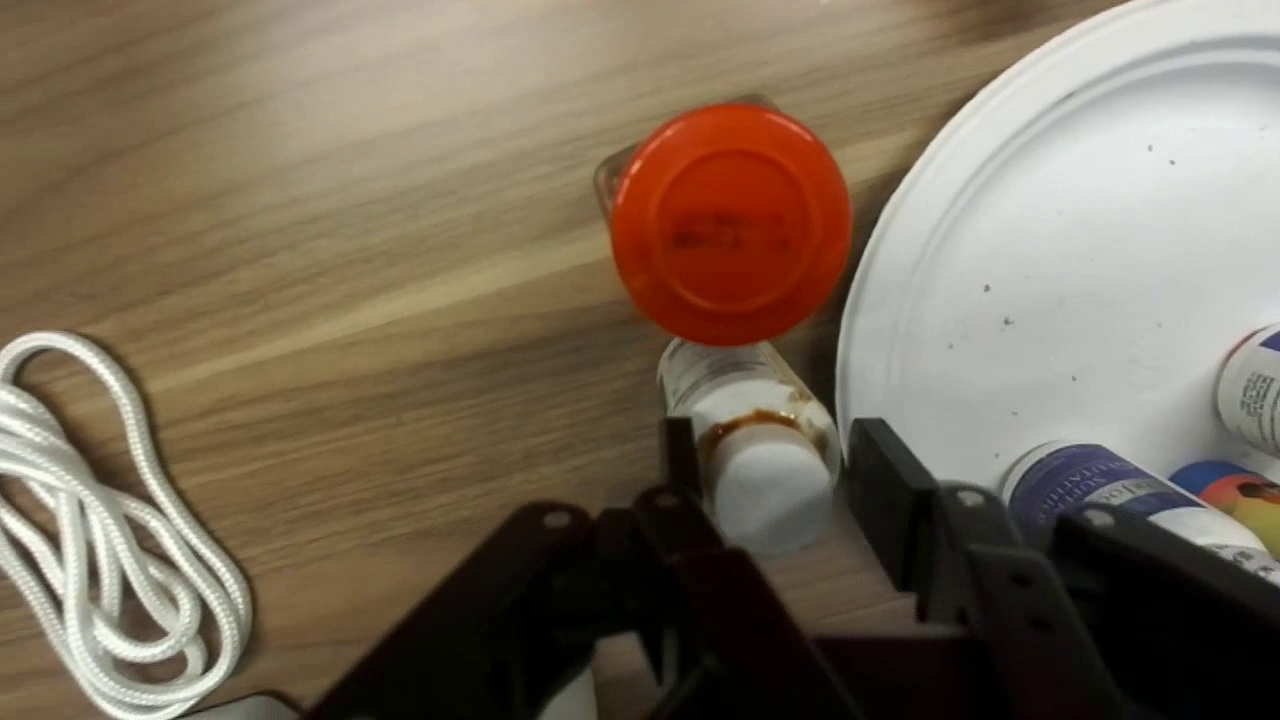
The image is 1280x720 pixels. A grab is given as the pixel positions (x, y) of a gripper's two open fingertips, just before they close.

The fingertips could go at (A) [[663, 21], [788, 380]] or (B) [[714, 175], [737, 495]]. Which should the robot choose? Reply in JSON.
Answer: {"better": "A", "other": "finger_hits_object"}

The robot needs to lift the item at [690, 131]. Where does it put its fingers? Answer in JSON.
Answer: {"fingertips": [[630, 344], [799, 82]]}

